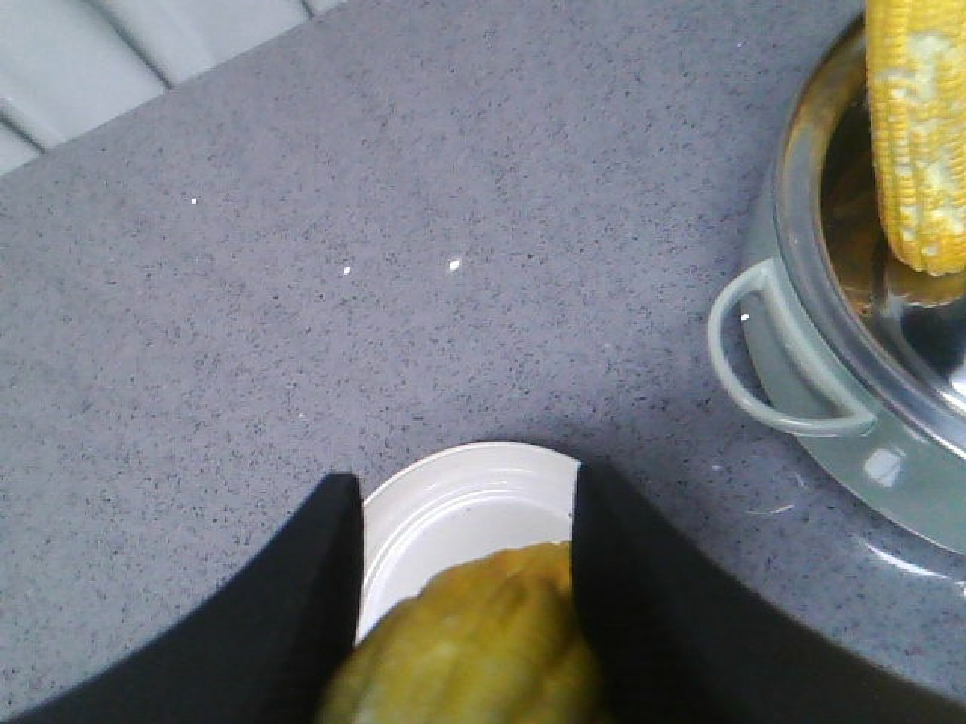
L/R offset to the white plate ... 0.6 centimetres to the right
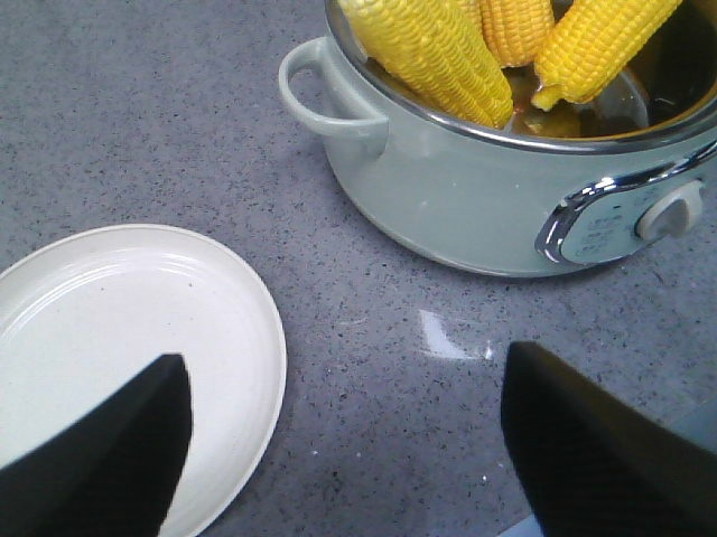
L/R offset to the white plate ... 14.3 centimetres to the left
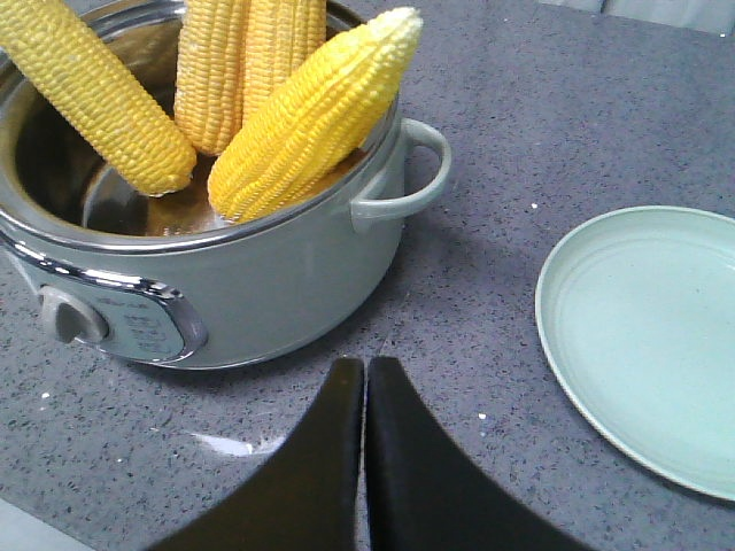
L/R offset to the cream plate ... 18.1 centimetres to the right
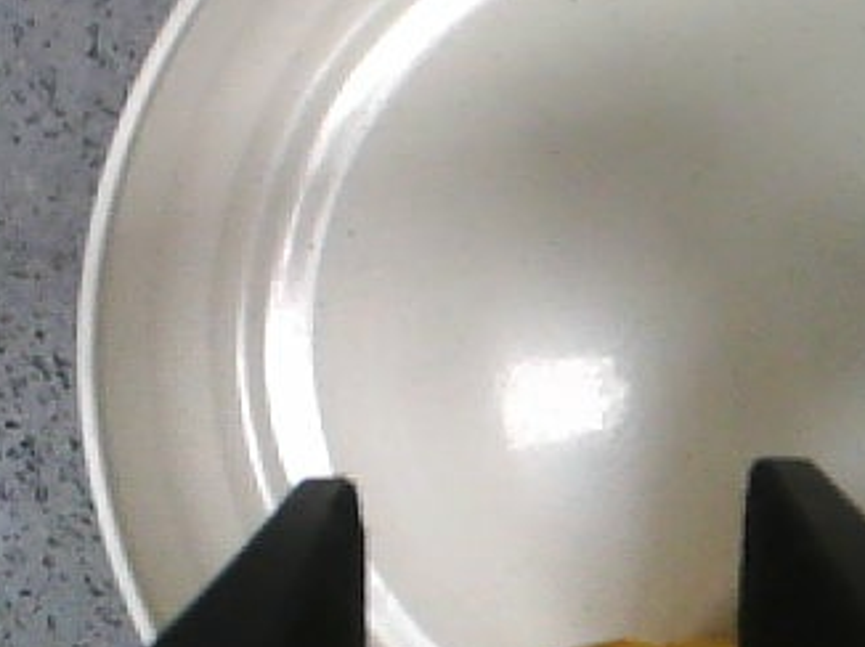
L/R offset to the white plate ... 2.7 centimetres to the right
